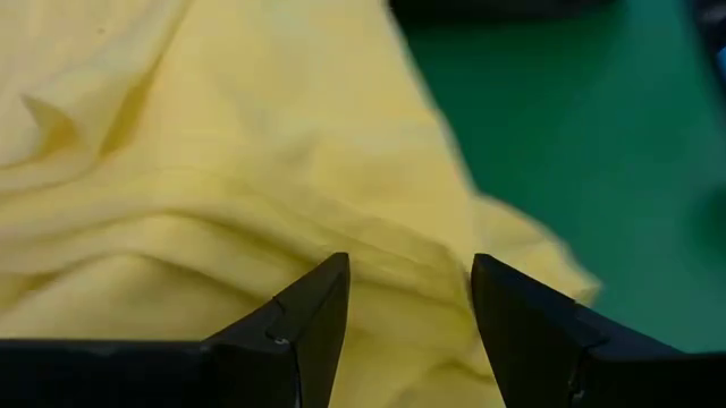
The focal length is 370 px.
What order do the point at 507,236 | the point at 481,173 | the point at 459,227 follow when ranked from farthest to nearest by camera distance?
the point at 481,173 → the point at 507,236 → the point at 459,227

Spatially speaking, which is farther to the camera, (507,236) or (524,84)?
(524,84)

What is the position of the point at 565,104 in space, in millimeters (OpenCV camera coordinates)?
(131, -68, 240)

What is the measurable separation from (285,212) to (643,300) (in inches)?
6.98

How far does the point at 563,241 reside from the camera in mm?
190

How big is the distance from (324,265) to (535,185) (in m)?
0.157

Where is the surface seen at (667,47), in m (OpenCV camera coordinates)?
(0.232, -0.124, 0.279)

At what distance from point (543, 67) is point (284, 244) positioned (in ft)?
0.761

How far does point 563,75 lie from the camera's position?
0.836 feet

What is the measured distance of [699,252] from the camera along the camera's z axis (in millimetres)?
194

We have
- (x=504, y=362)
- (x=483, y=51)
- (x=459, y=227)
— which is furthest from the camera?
(x=483, y=51)

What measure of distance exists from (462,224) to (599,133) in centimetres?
16.6

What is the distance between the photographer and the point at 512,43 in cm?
26.7

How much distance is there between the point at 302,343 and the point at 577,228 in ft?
0.598

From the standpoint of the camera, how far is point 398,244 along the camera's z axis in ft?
0.399

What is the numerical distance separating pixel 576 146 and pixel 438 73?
0.325ft

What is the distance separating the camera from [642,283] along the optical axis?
182 millimetres

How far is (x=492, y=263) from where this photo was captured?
97mm

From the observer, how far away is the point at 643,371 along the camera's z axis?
4.5 cm

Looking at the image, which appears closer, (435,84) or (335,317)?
(335,317)

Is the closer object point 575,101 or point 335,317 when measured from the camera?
point 335,317

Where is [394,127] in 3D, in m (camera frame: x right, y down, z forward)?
(0.011, -0.032, 0.148)

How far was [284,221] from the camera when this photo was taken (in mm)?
123
